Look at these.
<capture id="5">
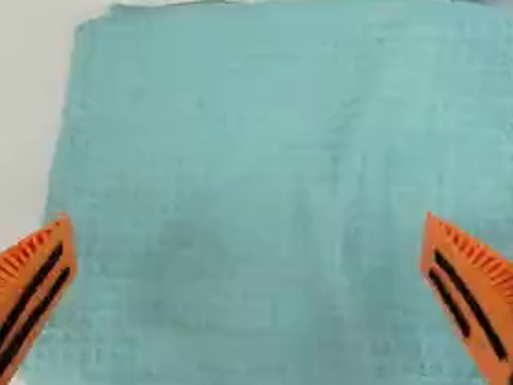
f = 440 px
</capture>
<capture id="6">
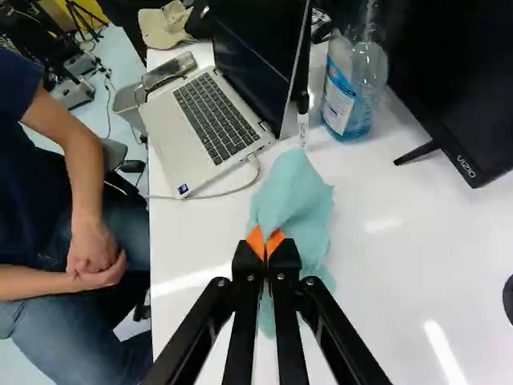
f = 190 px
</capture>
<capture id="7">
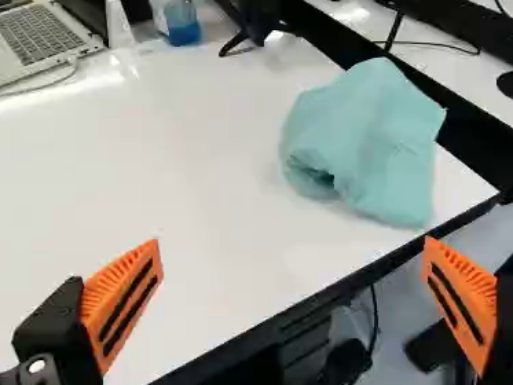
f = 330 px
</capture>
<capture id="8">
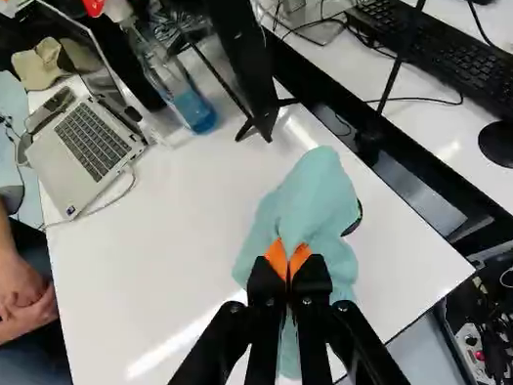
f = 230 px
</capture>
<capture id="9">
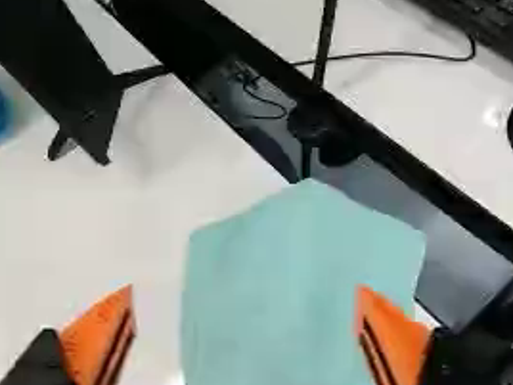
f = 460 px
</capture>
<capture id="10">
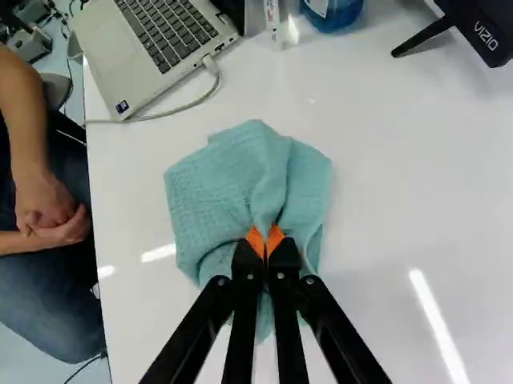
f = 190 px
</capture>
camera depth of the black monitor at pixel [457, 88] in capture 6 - 22 centimeters
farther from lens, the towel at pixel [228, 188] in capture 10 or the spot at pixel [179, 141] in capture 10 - the spot at pixel [179, 141] in capture 10
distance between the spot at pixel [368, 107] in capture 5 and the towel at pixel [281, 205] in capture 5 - 6 centimeters
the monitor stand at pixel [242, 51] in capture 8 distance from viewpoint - 30 centimeters
